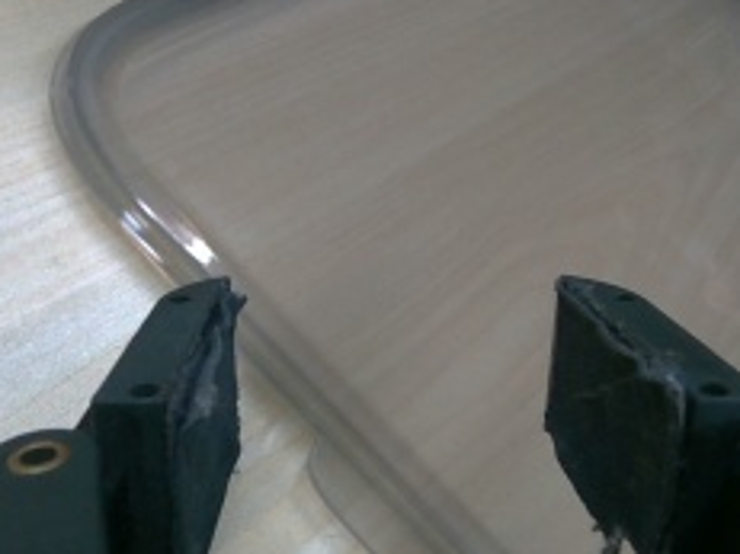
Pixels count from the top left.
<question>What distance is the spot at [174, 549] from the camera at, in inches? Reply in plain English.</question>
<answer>The distance from the camera to the spot at [174, 549] is 2.9 in.</answer>
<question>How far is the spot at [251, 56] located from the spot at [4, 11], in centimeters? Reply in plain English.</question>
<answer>The spot at [251, 56] and the spot at [4, 11] are 5.5 cm apart.</answer>
